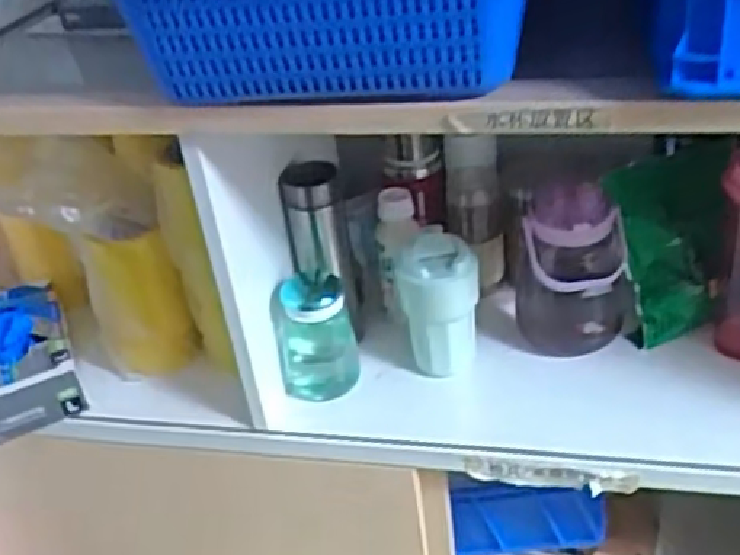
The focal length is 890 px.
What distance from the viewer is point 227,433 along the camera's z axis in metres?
0.946

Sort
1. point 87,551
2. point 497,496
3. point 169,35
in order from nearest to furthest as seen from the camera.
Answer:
point 169,35 → point 497,496 → point 87,551

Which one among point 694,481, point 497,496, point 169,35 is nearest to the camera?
point 169,35

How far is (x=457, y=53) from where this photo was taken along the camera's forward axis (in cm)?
64.2

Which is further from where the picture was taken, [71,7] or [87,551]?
[87,551]

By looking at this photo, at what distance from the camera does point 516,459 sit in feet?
2.879

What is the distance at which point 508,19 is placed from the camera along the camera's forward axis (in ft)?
2.173

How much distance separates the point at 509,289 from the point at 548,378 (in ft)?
0.455

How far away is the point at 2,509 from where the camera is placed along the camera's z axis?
3.766 ft

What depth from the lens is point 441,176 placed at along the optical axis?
1.071 m

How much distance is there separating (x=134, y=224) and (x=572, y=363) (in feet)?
1.632

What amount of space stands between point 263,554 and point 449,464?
0.366 metres

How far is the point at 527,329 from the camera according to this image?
1.054 meters

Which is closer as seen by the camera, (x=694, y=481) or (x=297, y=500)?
(x=694, y=481)

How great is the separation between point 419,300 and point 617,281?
8.42 inches

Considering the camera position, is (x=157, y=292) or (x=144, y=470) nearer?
(x=157, y=292)

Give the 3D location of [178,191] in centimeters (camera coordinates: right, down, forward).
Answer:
(-19.5, -8.8, 91.3)

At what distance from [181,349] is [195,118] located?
1.266ft

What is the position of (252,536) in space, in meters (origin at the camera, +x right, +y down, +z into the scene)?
(-0.149, 0.328, 1.133)

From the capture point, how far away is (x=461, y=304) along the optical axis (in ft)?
3.069

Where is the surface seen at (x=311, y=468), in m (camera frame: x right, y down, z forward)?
(-0.068, 0.224, 1.048)

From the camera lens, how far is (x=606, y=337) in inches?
38.96

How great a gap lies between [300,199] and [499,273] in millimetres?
285
